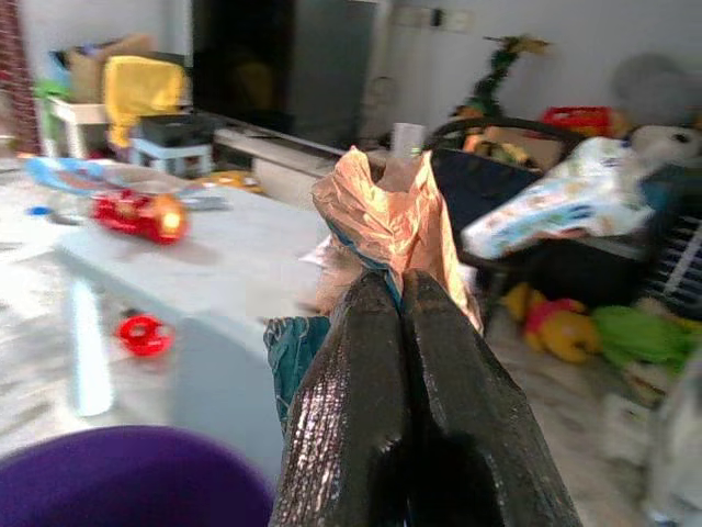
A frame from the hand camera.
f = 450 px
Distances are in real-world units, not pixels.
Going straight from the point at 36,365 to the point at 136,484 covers 98 cm.
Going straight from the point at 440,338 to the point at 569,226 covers 110 cm.
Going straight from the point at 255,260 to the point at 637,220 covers 85 cm.
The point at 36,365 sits 114 cm from the camera.
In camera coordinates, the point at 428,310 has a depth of 7 cm.
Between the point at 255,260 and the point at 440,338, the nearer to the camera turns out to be the point at 440,338.
